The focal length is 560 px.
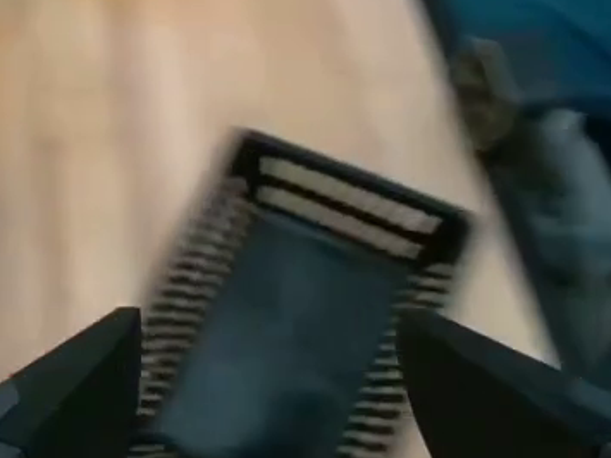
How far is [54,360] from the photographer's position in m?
0.075

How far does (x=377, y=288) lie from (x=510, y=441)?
20.6 cm

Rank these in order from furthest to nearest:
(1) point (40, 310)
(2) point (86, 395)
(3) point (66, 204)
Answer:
(3) point (66, 204) > (1) point (40, 310) > (2) point (86, 395)

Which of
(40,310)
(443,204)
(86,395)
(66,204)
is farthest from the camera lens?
(66,204)

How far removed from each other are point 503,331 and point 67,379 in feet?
0.796

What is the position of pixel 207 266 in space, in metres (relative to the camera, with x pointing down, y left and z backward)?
(0.019, 0.050, -0.278)

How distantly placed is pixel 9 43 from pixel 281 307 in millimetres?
235

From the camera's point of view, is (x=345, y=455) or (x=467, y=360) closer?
(x=467, y=360)

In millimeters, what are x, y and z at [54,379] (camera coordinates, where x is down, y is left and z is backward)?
(20, 33, -69)

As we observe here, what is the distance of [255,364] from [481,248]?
12.5cm

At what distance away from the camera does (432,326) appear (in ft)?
0.320

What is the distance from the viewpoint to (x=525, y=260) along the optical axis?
0.291 m

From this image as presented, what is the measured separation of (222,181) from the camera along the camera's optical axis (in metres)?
0.262

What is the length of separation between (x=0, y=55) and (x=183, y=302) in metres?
0.198

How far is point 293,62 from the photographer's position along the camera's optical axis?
12.82 inches

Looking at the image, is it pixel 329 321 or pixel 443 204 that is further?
pixel 329 321

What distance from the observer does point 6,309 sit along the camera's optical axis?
0.266 metres

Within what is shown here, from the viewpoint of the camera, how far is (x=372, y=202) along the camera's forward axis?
25.1 centimetres

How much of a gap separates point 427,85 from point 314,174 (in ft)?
0.367

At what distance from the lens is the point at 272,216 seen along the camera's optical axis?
0.949 feet

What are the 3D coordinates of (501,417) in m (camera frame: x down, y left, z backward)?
(0.024, -0.025, -0.077)

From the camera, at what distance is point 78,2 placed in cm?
33.6

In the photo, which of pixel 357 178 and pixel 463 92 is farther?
pixel 463 92
